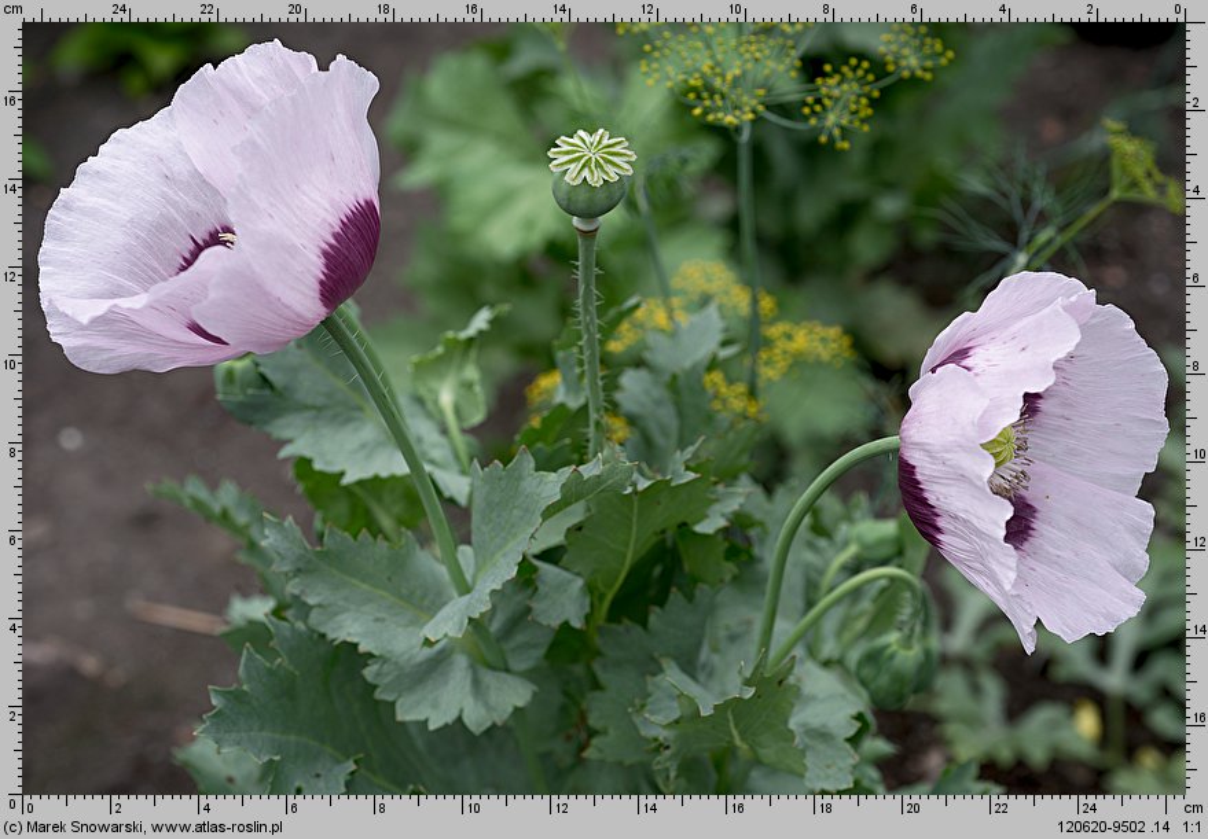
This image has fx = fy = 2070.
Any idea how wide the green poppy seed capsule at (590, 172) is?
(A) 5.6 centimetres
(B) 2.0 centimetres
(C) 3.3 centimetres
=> B
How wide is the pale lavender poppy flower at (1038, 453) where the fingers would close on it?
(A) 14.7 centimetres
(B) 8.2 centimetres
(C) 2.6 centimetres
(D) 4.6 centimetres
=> B
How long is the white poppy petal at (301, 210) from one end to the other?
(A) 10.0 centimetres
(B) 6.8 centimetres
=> B
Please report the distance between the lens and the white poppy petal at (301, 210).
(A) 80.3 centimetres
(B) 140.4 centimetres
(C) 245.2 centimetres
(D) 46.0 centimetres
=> D
